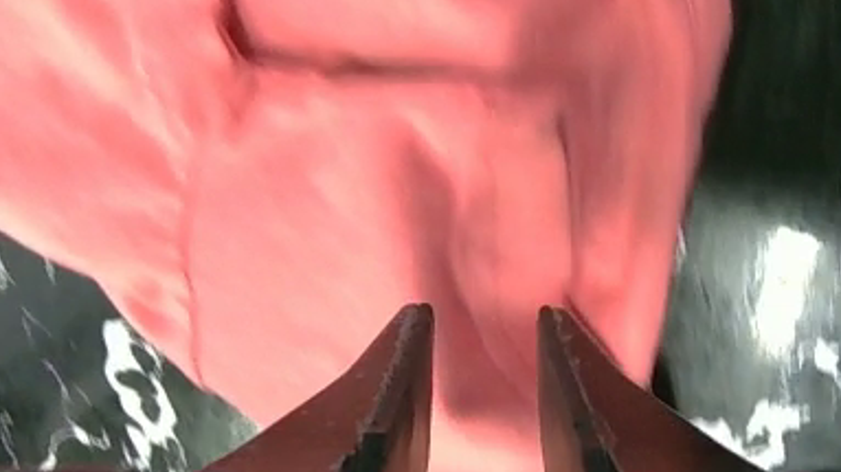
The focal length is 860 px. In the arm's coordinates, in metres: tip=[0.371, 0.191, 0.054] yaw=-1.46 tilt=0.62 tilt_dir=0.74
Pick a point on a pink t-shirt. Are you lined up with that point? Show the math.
Pink t-shirt: pixel (295, 3)
Where the gripper would land if it went straight down: (550, 247)
Gap right in the picture ≈ -0.059 m
Gap up in the picture ≈ 0.047 m
Picture right, in the arm's axes = (cos(yaw), sin(yaw)) = (cos(-1.46), sin(-1.46)) = (0.111, -0.994)
Picture up, in the arm's axes = (-sin(yaw), cos(yaw)) = (0.994, 0.111)
Move = gap right * picture right + gap up * picture up = -0.059 * (0.111, -0.994) + 0.047 * (0.994, 0.111) = (0.040, 0.064) m
Target = tip + move = (0.371, 0.191) + (0.040, 0.064) = (0.411, 0.255) m
Distance to move = sqrt(0.040^2 + 0.064^2) = 0.075 m
Lined up (within 0.02 m)? 0.075 >= 0.02, so no
